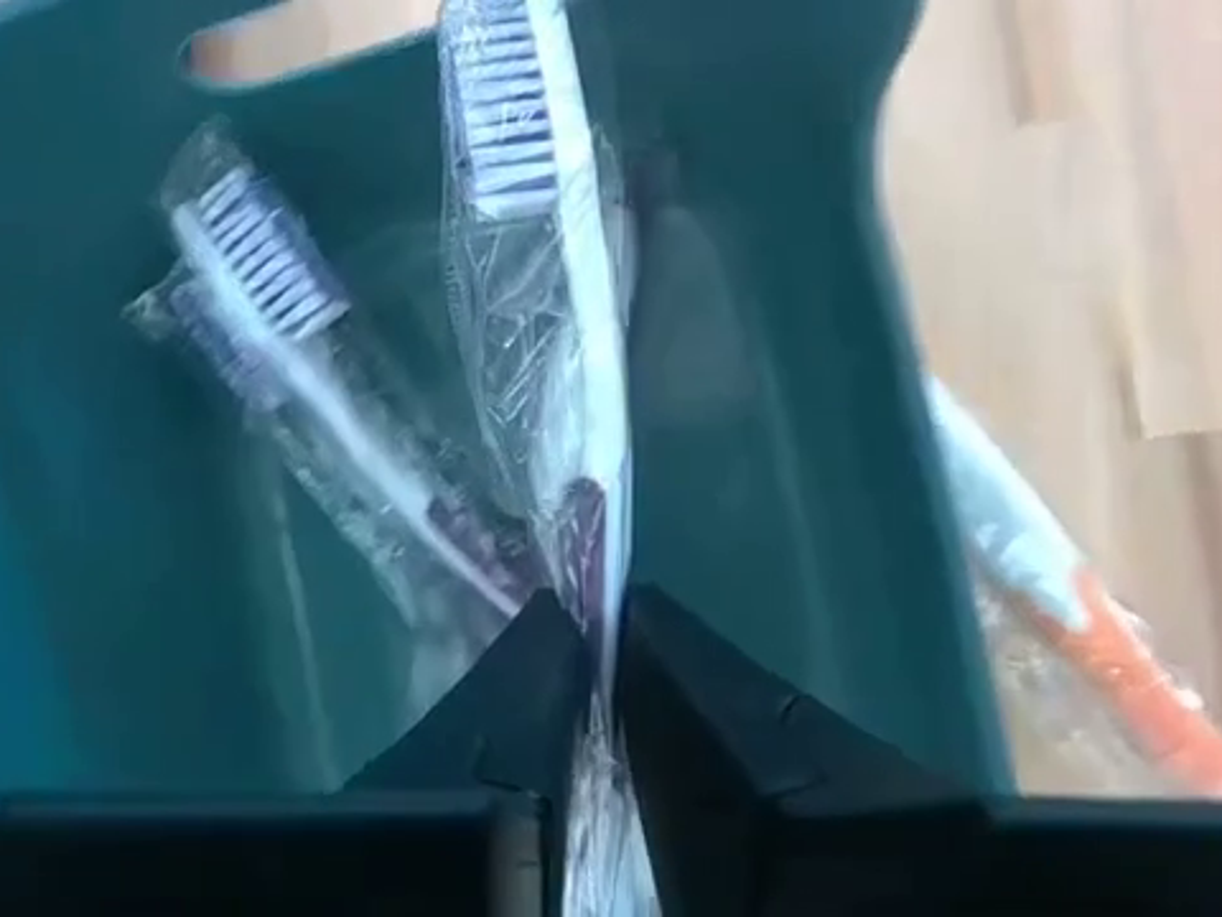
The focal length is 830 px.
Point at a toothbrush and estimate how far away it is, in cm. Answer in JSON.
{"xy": [1027, 556], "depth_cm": 15.3}
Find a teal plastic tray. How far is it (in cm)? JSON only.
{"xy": [77, 538], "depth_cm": 13.1}
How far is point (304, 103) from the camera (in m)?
0.126
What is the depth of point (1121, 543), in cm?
15.3
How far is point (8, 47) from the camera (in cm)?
10.6
